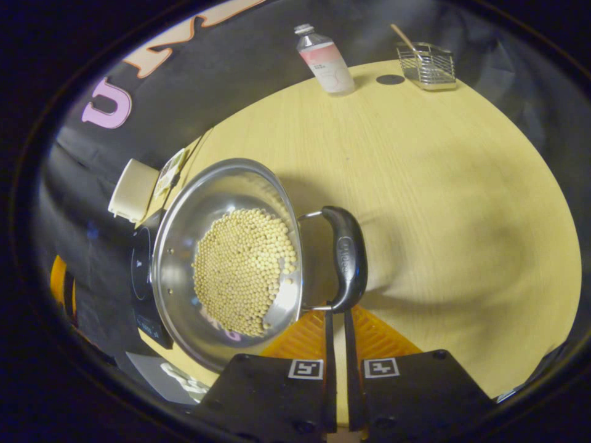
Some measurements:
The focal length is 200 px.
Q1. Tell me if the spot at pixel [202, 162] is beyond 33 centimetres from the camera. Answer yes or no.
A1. yes

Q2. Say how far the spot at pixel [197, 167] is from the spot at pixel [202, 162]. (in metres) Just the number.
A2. 0.025

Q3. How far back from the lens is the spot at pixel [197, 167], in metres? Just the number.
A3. 0.463

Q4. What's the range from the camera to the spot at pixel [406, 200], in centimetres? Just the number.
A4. 17.5

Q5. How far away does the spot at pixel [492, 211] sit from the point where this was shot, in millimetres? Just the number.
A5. 121

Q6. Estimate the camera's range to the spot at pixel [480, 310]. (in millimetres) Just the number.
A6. 100

